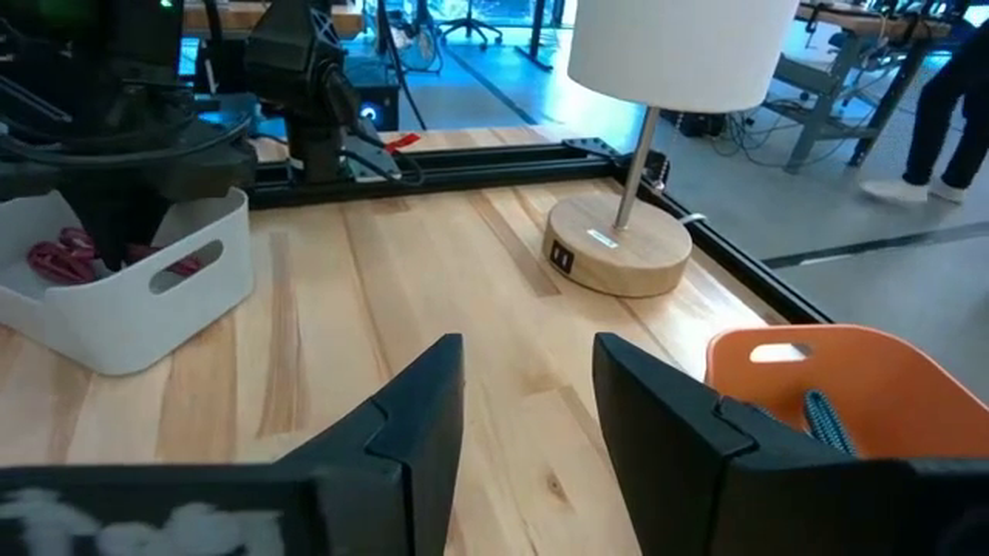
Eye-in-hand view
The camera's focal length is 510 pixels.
With respect to the fingers, the orange bin at (912, 414) is located on the right.
With the gripper as reference, the white bin at (115, 323) sits to the left.
The distance between the lens and the orange bin at (912, 414) is 30.5 cm.
The white bin at (115, 323) lies at roughly 30.1 cm from the camera.
